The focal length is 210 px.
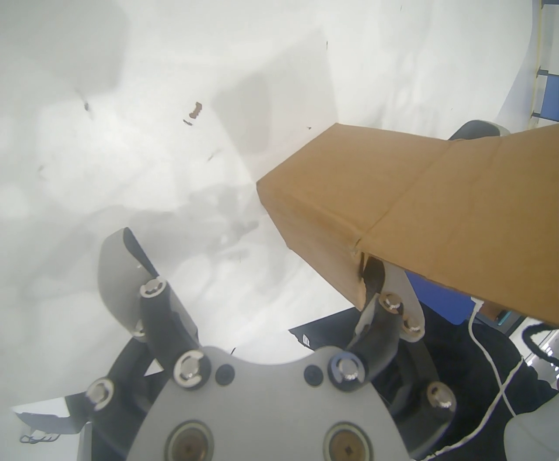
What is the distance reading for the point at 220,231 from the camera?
144 mm

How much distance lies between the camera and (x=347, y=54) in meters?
0.13

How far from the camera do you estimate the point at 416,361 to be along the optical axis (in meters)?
0.07

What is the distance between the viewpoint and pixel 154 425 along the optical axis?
4.8cm

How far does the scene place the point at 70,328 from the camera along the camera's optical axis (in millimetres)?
116

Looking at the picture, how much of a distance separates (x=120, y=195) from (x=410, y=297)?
14.3 centimetres

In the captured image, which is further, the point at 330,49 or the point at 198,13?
the point at 330,49

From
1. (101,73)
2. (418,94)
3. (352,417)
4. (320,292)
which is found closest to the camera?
(352,417)

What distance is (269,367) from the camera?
0.200 ft

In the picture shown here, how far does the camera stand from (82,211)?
0.09 metres

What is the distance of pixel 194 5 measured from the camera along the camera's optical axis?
0.08 metres

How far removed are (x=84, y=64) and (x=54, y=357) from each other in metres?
0.16

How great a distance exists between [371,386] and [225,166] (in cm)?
11.9

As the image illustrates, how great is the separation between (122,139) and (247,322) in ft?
0.64

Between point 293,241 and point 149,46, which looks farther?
point 293,241

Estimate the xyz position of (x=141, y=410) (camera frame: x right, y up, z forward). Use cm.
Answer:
(-4.1, -5.6, 6.1)

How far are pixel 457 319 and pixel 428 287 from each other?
0.10m

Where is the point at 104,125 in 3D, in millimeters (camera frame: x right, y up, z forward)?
(-70, 44, 84)

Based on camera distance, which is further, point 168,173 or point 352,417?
point 168,173

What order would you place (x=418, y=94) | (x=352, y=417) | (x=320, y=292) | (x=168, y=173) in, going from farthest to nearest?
1. (x=320, y=292)
2. (x=418, y=94)
3. (x=168, y=173)
4. (x=352, y=417)

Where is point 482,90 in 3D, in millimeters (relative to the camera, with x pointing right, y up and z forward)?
(303, 202, 270)

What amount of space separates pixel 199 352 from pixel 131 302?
0.04 meters

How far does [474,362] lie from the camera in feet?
1.66
